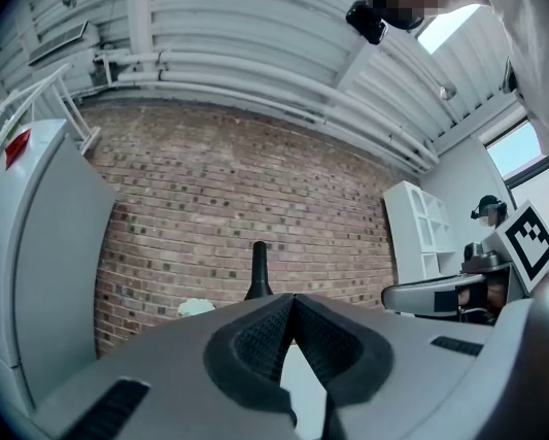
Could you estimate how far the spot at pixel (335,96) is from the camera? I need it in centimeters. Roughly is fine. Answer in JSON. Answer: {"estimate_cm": 104}
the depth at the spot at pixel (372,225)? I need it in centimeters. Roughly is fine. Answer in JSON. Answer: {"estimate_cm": 122}
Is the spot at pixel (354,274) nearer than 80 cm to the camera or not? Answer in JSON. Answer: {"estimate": false}
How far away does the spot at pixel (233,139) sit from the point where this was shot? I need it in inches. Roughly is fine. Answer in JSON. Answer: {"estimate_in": 44}
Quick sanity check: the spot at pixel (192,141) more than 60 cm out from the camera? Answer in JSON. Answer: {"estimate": true}
